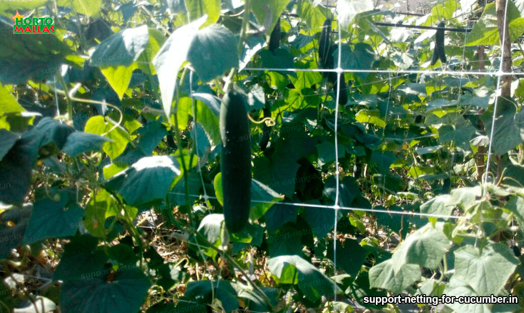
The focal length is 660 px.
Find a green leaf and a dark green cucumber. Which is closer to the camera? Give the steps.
Green leaf: pixel (195, 54), depth ≈ 98.7 cm
Dark green cucumber: pixel (236, 161), depth ≈ 112.2 cm
Compare the depths: 98.7 < 112.2
Answer: green leaf
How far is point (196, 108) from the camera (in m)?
1.332
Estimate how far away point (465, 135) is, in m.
1.568
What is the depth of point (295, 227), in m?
1.613
